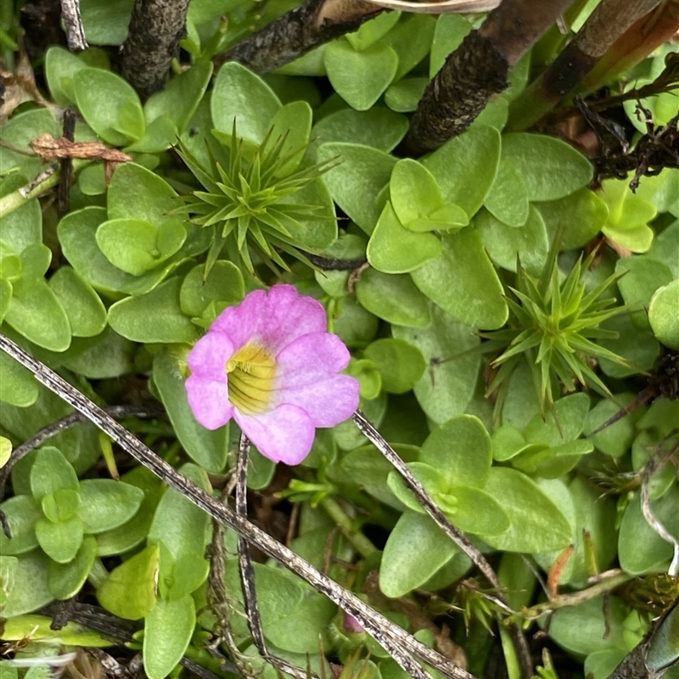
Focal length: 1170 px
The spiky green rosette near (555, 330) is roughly 0.8 in across.
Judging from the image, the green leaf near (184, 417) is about 0.6 in long.
